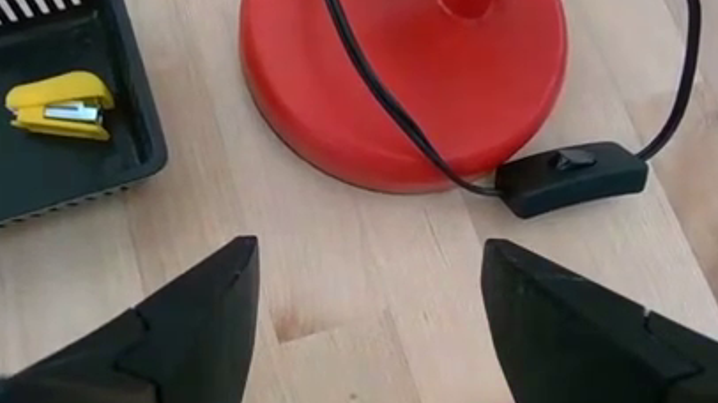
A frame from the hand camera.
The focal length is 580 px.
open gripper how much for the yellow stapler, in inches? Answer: 1.0 in.
